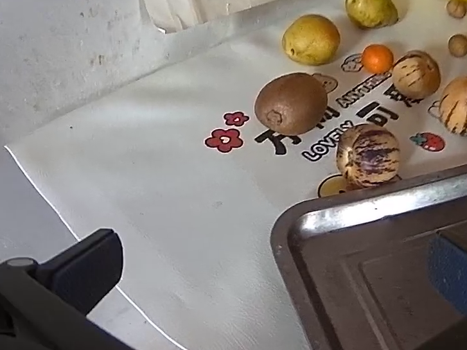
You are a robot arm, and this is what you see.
Which way in the image should the kiwi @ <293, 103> be dragged so it ends up nearer the striped melon-like fruit @ <464, 97>, left or right?
a) left
b) right
Answer:
b
If the striped melon-like fruit @ <464, 97> slides right in the image, does the sideways gap between it and the kiwi get smaller?
a) yes
b) no
Answer:
b
Before grasping, the arm should get the metal tray @ <350, 257> into the image centre. Should the camera yaw left or right?
a) left
b) right
Answer:
b
